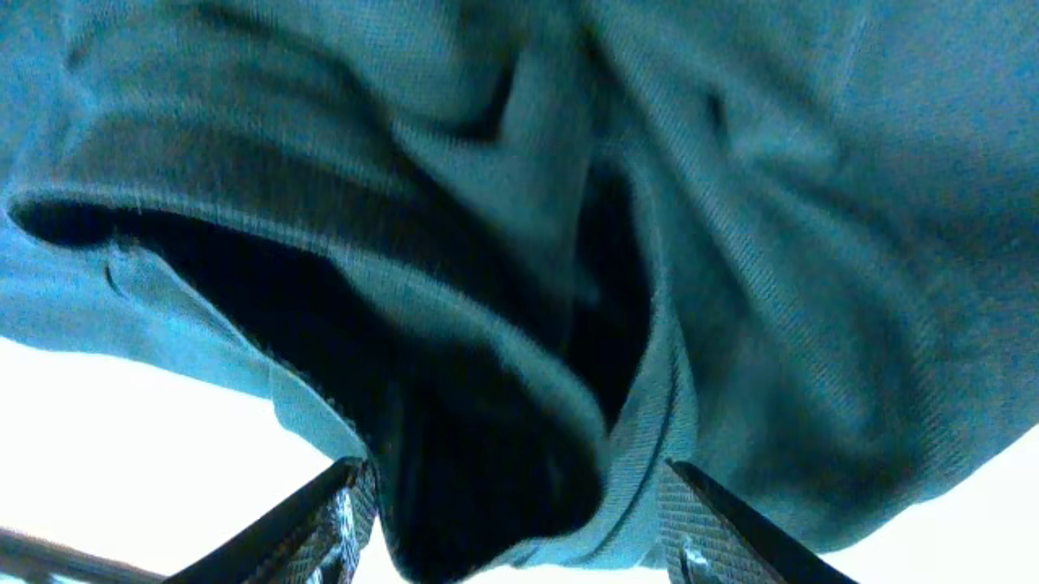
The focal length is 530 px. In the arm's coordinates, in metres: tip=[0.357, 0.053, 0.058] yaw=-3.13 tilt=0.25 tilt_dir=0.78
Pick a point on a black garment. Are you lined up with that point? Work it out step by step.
Black garment: at (619, 234)
Where the gripper would land: (545, 343)
Error right in the image ≈ 0.014 m
Error up in the image ≈ 0.025 m
Image right, in the arm's axes = (cos(yaw), sin(yaw)) = (cos(-3.13), sin(-3.13)) = (-1.000, -0.012)
Image up, in the arm's axes = (-sin(yaw), cos(yaw)) = (0.012, -1.000)
Move = error right * image right + error up * image up = 0.014 * (-1.000, -0.012) + 0.025 * (0.012, -1.000) = (-0.014, -0.025) m
New position = tip + move = (0.357, 0.053) + (-0.014, -0.025) = (0.343, 0.028) m
Length of the move = sqrt((-0.014)^2 + (-0.025)^2) = 0.029 m
Lined up (within 0.02 m)? 0.029 >= 0.02, so no
